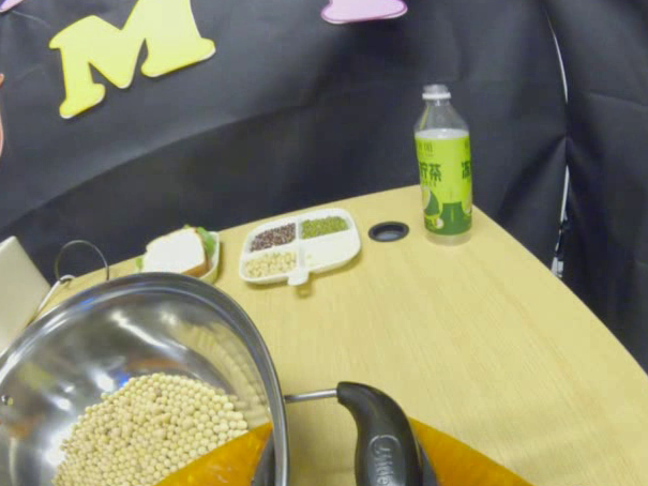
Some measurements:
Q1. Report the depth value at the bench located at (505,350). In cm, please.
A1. around 24.5 cm

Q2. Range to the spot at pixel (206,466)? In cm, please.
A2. around 8.6 cm

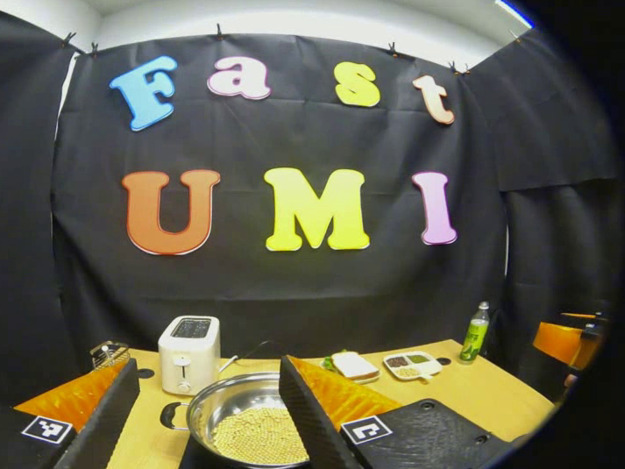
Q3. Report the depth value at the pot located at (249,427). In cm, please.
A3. around 35.8 cm

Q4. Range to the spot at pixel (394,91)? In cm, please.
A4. around 99.7 cm

